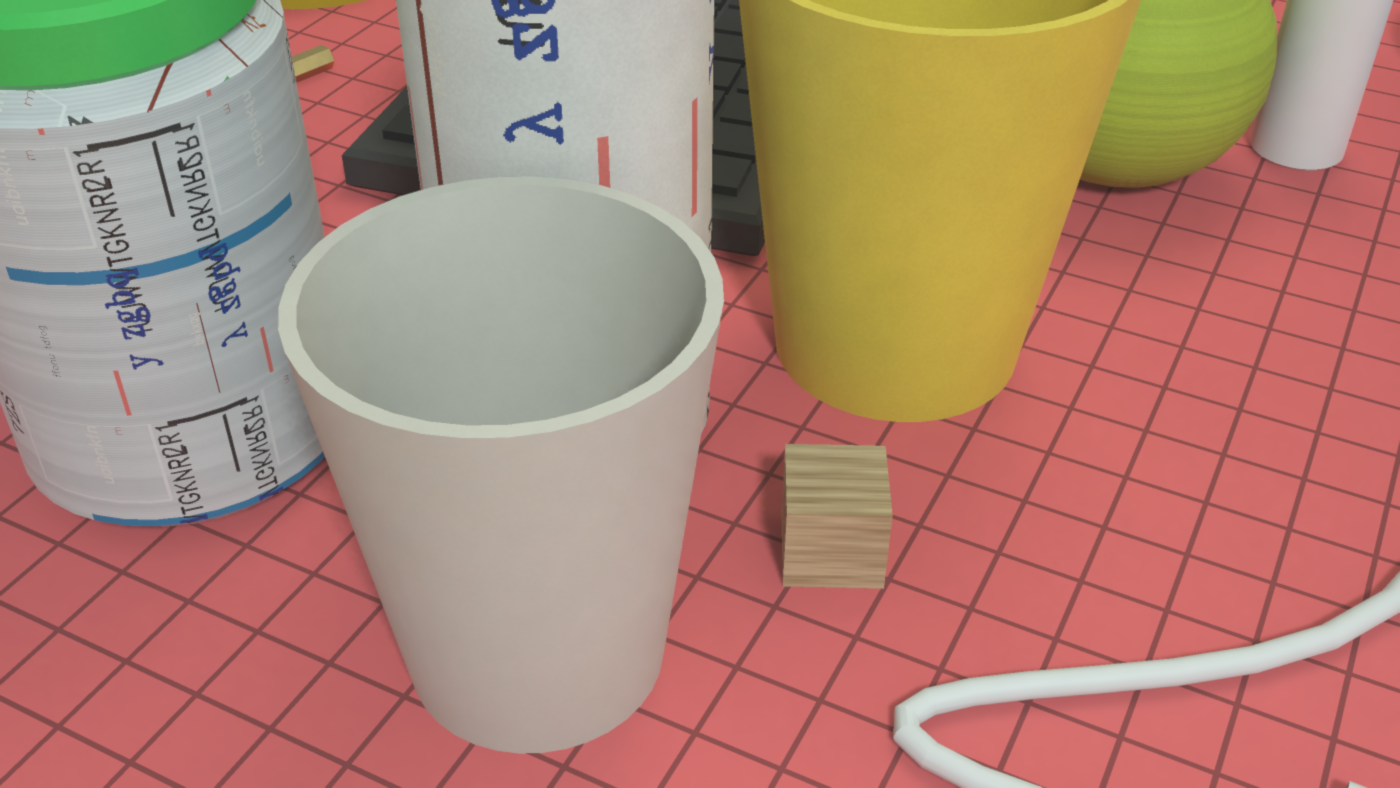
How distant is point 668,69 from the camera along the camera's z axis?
29.1cm

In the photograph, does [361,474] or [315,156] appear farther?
[315,156]

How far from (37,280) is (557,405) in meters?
0.105

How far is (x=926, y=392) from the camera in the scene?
370 millimetres

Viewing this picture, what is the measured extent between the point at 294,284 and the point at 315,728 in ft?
0.316

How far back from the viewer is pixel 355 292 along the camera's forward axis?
0.280 metres

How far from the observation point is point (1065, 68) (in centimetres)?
30.9

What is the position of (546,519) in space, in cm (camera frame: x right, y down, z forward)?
(-2.5, 2.1, 24.8)

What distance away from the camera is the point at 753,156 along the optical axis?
0.445m

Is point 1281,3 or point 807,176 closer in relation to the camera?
point 807,176

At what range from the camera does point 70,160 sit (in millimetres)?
280

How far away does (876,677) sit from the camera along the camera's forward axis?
31.5cm

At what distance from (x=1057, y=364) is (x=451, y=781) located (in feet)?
0.636

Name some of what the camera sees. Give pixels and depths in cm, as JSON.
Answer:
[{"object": "cup", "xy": [526, 514], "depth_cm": 24.6}]

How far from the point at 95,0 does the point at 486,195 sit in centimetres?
7.7

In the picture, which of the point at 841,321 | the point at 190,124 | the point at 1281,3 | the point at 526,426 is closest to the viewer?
the point at 526,426

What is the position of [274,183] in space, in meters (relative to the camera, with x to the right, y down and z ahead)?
(-0.088, -0.043, 0.312)

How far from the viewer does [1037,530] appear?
1.144 feet
